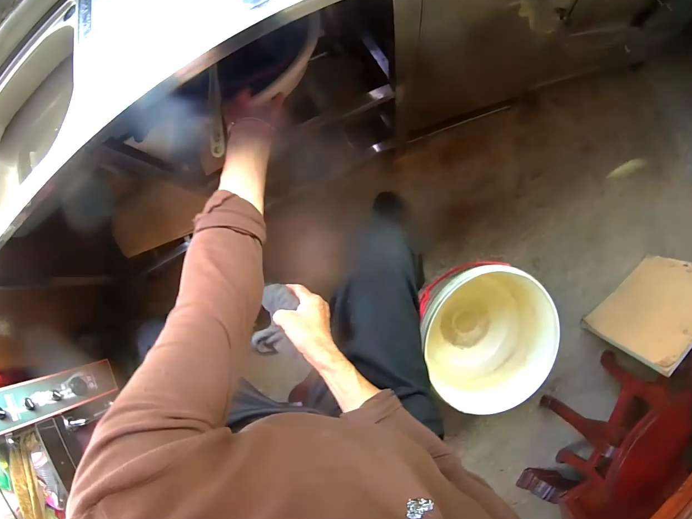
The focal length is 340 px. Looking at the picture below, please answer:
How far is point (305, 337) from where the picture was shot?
1.493 ft

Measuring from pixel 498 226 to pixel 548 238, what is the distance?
0.562 ft

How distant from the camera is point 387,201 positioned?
3.118 feet

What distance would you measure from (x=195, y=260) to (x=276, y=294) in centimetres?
19.7

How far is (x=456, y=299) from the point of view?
92.2cm

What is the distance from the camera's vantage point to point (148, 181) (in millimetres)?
895

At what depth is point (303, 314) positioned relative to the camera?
47.5 cm

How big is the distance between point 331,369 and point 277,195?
2.198ft

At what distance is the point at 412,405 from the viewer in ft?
1.430

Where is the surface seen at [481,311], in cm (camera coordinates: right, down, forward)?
(38.4, 14.4, 90.2)

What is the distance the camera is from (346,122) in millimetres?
908

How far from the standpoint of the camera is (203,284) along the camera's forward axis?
29.4 centimetres

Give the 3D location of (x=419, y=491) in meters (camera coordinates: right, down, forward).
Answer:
(0.065, 0.184, 0.223)

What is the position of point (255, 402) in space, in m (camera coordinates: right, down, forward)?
(-0.141, 0.233, 0.507)

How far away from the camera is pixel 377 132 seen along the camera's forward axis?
0.900 meters

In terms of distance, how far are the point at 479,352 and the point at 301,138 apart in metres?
0.794

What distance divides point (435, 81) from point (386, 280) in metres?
0.704

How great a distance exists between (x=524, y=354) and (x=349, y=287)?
548 mm
